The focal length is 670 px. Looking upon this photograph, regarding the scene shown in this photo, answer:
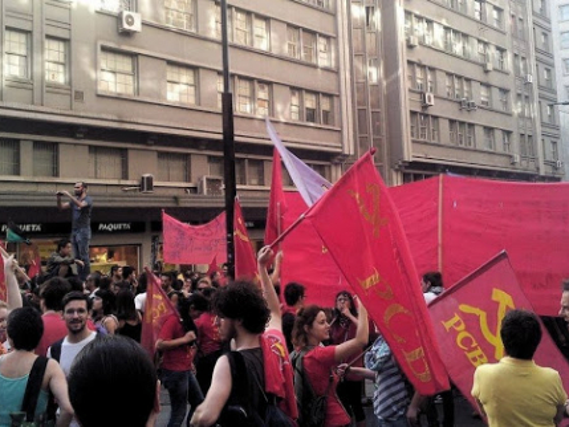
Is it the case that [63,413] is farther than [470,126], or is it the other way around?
[470,126]

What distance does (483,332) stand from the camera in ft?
16.3

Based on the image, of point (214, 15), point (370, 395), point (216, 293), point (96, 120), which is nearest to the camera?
point (216, 293)

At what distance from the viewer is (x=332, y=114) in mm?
31708

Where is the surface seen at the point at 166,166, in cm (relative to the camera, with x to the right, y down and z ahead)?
(-453, -181, 2558)

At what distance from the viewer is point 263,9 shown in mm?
28718

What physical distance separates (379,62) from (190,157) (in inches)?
551

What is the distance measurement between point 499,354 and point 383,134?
30.9 m

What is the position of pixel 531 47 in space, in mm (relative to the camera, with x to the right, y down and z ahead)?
(17700, -11942, 47493)

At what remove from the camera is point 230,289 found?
359cm

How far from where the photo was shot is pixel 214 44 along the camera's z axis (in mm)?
26883

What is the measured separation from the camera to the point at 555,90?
2006 inches

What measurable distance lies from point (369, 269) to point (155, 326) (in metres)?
3.01

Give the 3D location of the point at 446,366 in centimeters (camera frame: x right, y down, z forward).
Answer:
(121, 114, 495)

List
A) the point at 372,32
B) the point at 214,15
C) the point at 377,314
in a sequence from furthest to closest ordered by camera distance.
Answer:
the point at 372,32, the point at 214,15, the point at 377,314

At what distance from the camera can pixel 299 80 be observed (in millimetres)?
30057

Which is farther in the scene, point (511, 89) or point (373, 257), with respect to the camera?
point (511, 89)

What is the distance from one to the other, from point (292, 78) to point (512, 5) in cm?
2453

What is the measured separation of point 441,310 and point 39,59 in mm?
19592

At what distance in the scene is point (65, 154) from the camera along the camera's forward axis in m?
22.4

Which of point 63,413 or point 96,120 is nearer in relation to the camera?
point 63,413

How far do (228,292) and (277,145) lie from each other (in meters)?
5.01

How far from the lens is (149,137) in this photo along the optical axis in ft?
80.8
